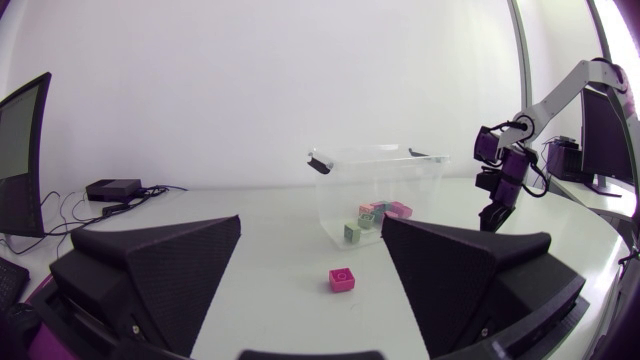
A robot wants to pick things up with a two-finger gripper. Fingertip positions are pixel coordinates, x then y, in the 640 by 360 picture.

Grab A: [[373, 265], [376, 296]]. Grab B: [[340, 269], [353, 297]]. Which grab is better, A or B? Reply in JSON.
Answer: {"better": "B", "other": "misses"}

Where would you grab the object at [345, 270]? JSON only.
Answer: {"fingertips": [[323, 286], [357, 280]]}

